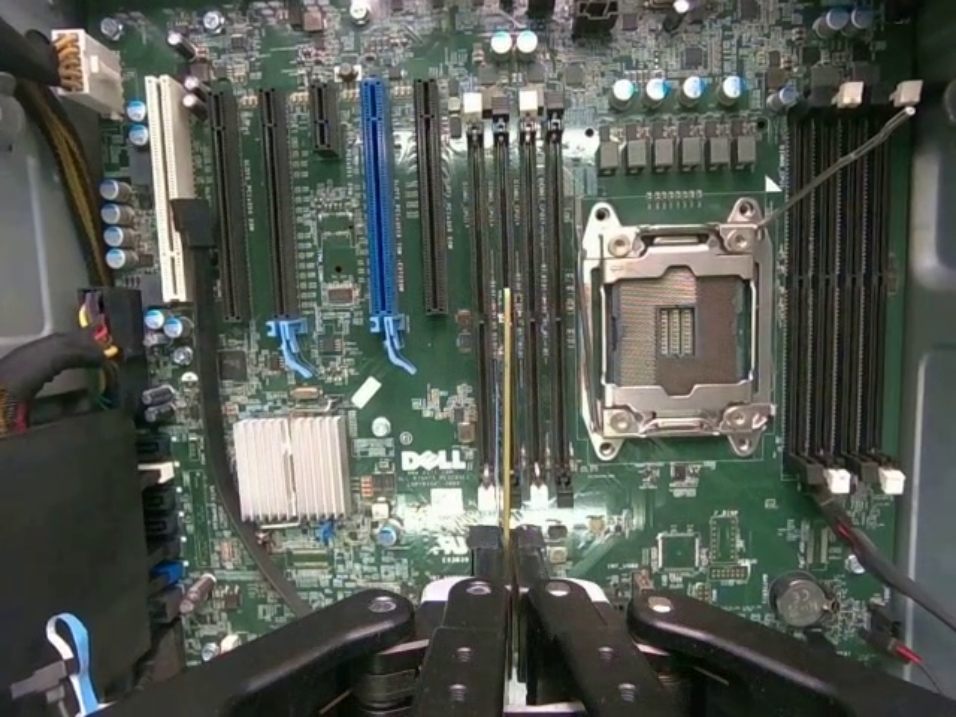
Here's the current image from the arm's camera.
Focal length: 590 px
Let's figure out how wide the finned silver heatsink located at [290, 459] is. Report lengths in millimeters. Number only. 45
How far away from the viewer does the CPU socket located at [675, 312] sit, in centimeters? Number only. 23.3
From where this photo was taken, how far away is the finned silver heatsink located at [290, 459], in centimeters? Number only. 24.2
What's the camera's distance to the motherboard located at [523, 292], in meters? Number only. 0.235
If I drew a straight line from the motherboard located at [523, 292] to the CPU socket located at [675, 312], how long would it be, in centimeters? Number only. 6.1
